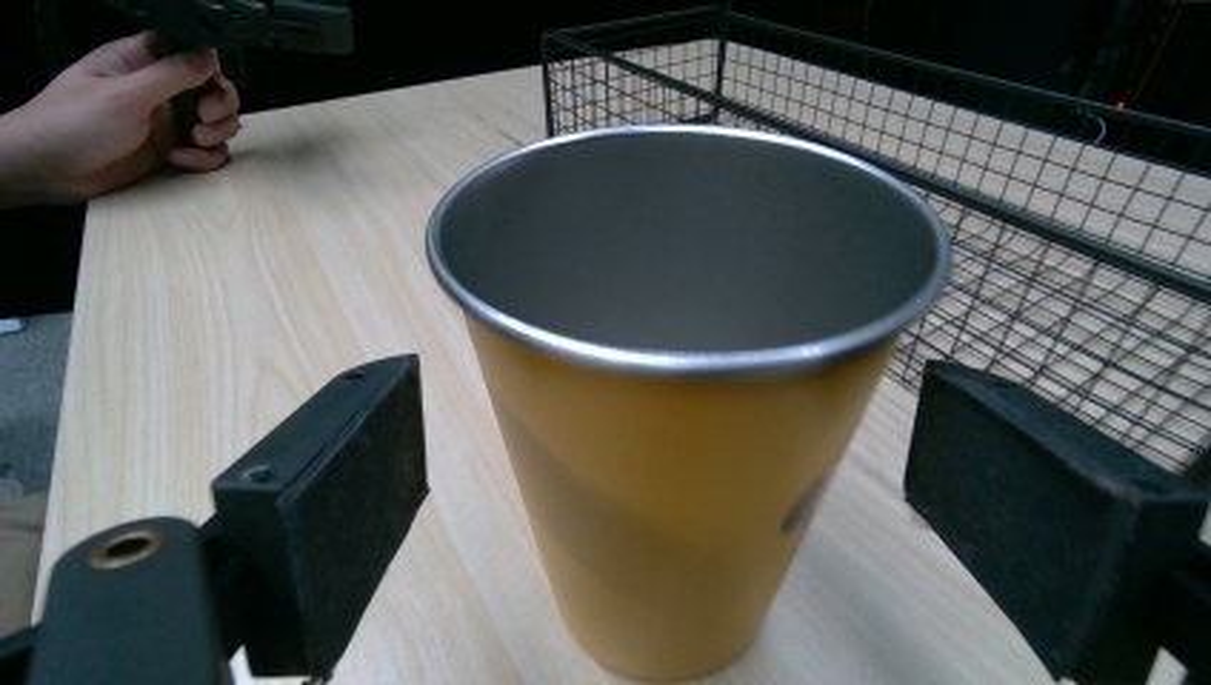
- What is the camera-relative position of the cup, in cm, with the axes x right, y down, z forward?
= (2.1, -1.8, 15.1)
